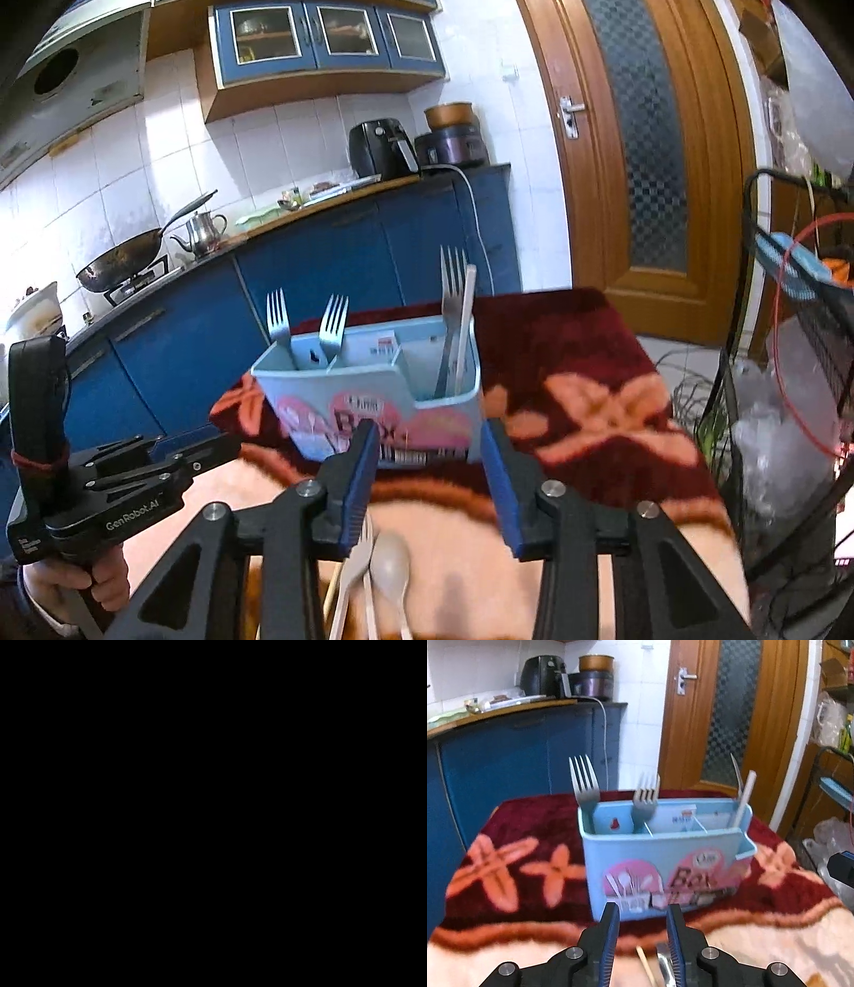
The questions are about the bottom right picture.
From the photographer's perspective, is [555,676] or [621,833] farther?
[555,676]

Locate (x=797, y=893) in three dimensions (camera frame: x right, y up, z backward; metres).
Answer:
(0.229, -0.107, -0.258)

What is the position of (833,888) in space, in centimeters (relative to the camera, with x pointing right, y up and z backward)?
(40.2, -13.5, -32.6)

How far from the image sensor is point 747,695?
3.720 feet

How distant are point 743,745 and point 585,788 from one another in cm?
134.0

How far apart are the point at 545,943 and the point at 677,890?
142 mm

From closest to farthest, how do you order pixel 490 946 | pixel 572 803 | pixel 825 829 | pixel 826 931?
pixel 490 946 → pixel 826 931 → pixel 572 803 → pixel 825 829

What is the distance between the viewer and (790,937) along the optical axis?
7.69 inches

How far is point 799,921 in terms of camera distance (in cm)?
21.4

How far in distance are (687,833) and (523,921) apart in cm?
19.2

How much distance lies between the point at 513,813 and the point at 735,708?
130.5cm

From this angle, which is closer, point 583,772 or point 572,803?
point 583,772

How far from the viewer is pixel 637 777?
64.82 inches

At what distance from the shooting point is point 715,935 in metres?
0.204

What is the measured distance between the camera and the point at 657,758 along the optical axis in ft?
5.047

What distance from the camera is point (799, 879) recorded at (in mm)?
282

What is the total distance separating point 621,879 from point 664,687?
142.8 centimetres

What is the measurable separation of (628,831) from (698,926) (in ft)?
0.414

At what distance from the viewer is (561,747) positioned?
945mm

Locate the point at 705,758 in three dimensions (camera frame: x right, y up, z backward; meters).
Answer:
(0.403, 0.359, -1.373)

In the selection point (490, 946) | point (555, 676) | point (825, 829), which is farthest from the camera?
point (555, 676)

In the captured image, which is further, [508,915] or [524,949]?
[508,915]

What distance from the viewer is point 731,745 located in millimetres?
1302
